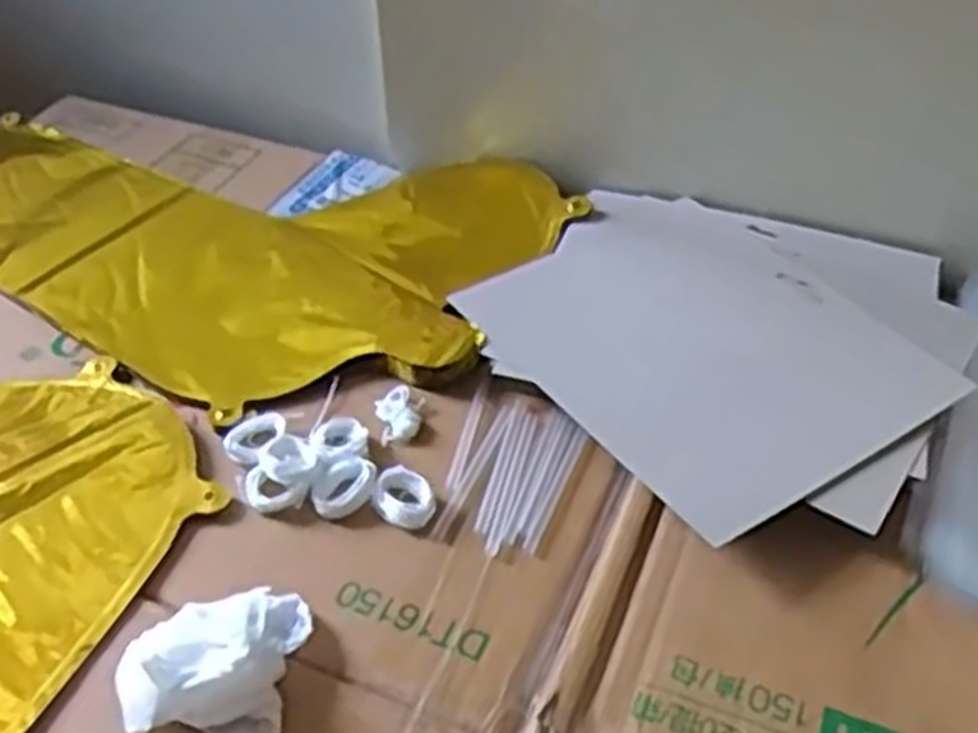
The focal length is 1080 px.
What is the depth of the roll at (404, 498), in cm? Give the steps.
Opposite edges: (404, 466), (404, 530)
True size ≈ 2.7 cm
Size in pixels = 530 - 466 = 64 px
Depth = focal length * true size / size in pixels = 1080 * 2.7 / 64 = 45.6 cm
